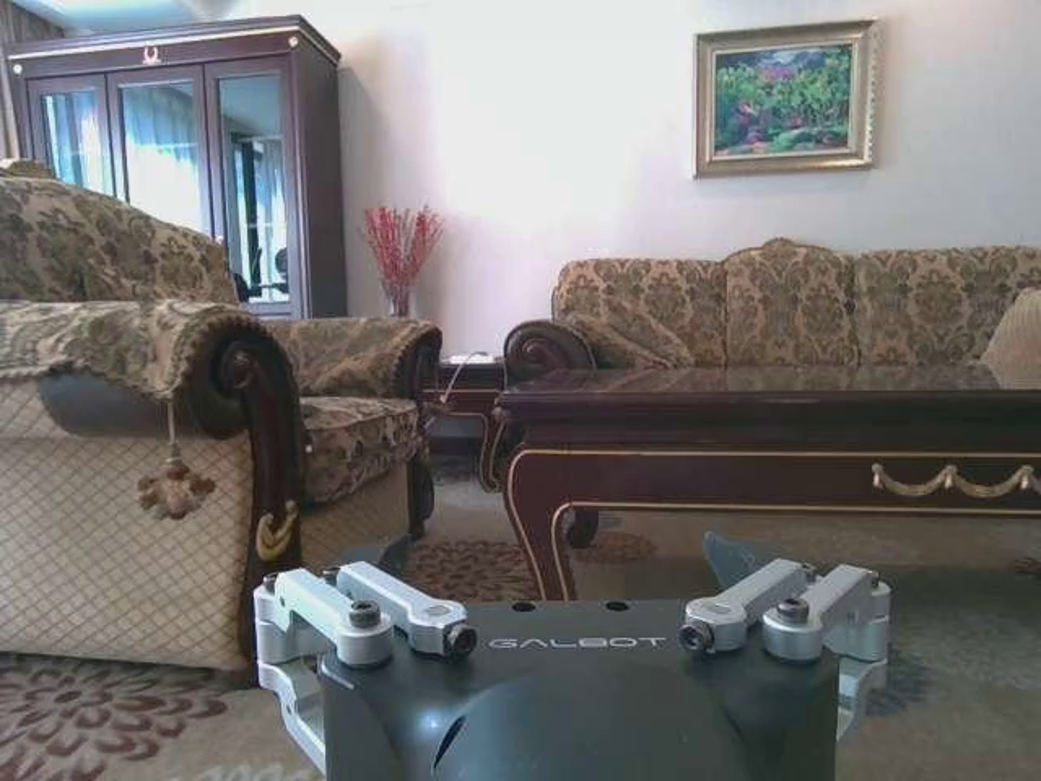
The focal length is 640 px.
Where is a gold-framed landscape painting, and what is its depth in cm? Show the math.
Pixel: (784, 98)
Endpoints: (697, 103), (876, 93)
Apparent span = √((876 − 697)² + (103 − 93)²) = 179 px
Real span ≈ 77.2 cm
Depth = focal length × real span ÷ apparent span = 640 × 77.2 ÷ 179 = 276.0 cm
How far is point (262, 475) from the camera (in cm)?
109.4
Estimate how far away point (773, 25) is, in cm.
288.4
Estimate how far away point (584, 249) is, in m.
3.118
